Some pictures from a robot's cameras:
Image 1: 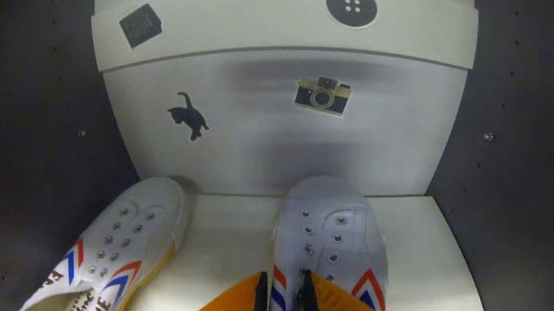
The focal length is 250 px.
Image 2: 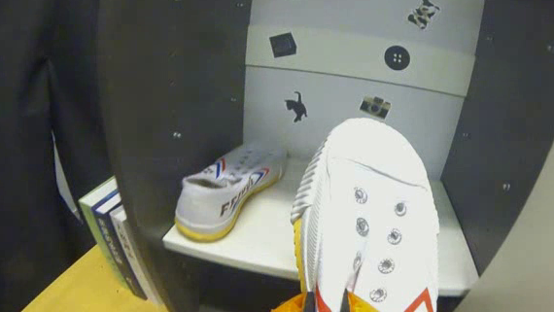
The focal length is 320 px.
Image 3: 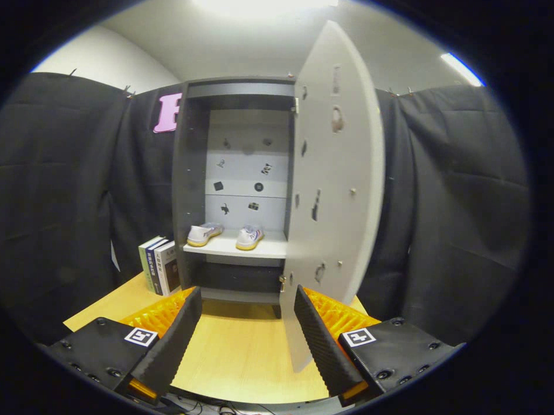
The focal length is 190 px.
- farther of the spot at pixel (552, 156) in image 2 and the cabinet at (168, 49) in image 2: cabinet at (168, 49) in image 2
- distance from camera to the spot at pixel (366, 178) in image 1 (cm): 25.6
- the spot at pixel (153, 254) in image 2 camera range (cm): 31.7
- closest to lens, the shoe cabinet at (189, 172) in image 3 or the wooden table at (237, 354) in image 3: wooden table
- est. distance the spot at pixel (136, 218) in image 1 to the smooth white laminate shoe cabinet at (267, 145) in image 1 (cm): 14.5
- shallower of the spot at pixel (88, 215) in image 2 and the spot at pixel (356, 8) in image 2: spot at pixel (356, 8) in image 2
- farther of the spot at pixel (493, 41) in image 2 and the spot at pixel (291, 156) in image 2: spot at pixel (291, 156) in image 2
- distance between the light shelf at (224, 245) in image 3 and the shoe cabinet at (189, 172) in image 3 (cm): 30.4
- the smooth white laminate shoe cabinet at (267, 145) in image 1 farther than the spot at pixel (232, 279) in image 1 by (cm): 6.7
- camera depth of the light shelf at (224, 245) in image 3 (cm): 60.3
